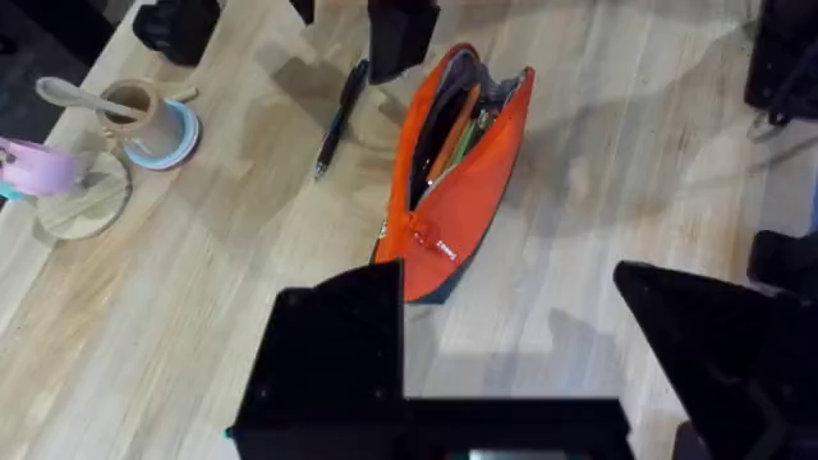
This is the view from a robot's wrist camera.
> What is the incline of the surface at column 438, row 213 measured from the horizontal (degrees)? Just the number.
49
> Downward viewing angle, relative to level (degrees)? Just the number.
70
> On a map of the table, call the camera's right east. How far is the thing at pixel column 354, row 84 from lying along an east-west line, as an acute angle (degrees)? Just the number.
71
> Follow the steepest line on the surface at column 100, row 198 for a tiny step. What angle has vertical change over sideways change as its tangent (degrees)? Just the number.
4
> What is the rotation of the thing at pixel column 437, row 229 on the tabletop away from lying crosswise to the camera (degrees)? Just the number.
75
